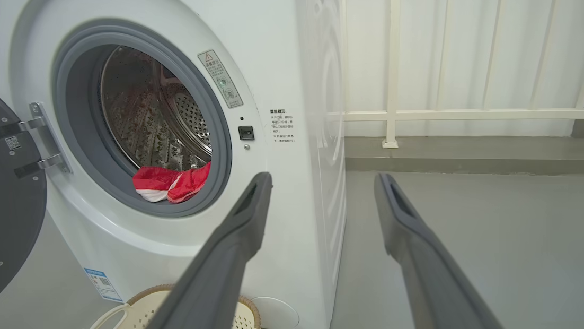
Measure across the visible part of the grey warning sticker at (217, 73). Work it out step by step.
True size ≈ 8.1 cm
Edges: (205, 52), (237, 106)
Size in pixels = √((237 - 205)² + (106 - 52)²) = 63 px
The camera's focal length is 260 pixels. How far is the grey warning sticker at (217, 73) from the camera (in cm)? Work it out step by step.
Distance from the camera = focal length · true size / size in pixels = 260 · 8.1 / 63 = 33.4 cm
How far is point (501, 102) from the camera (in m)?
1.07
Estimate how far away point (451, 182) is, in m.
0.99
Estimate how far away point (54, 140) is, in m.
0.45
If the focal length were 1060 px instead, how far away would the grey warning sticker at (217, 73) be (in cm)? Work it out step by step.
Distance from the camera = focal length · true size / size in pixels = 1060 · 8.1 / 63 = 136.3 cm
